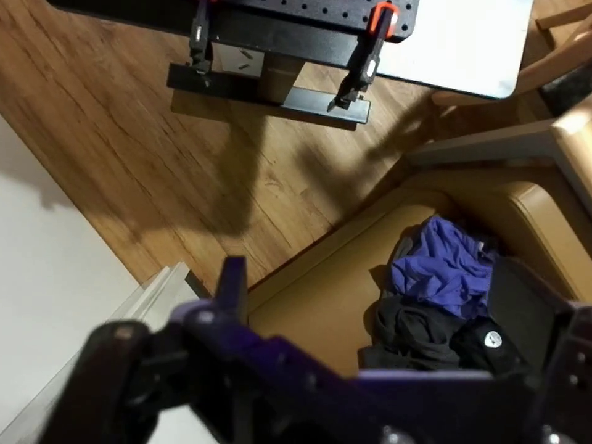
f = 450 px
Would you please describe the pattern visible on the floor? The floor has a brown wood-grain pattern with darker streaks.
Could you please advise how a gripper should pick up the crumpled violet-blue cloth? Pinch a raised fold of the cloth gently and lift it slowly, so the dark items beside it aren't dragged along.
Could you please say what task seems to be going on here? Possibly picking up clothes or cloths
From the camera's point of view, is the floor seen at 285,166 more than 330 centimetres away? no
